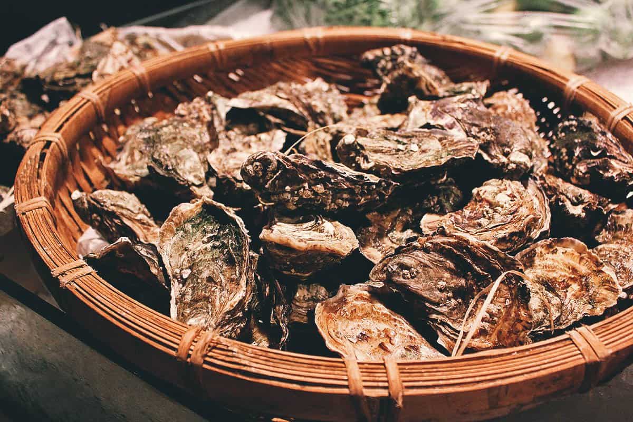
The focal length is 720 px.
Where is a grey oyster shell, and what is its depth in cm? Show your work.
Pixel: (462, 285)
Edge pixels: (386, 256), (548, 324)
Span in the image = sqrt((548 - 386)^2 + (324 - 256)^2) = 176 px
True span ≈ 11.3 cm
Distance = focal length * true span / span in the image = 720 * 11.3 / 176 = 46.2 cm
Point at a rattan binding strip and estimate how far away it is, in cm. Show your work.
Pixel: (590, 355)
Edge pixels: (585, 325), (595, 384)
Span in the image = sqrt((595 - 585)^2 + (384 - 325)^2) = 60 px
True span ≈ 3.4 cm
Distance = focal length * true span / span in the image = 720 * 3.4 / 60 = 40.8 cm
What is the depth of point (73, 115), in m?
0.589
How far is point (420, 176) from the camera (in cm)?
51.9
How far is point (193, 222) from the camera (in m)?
0.511
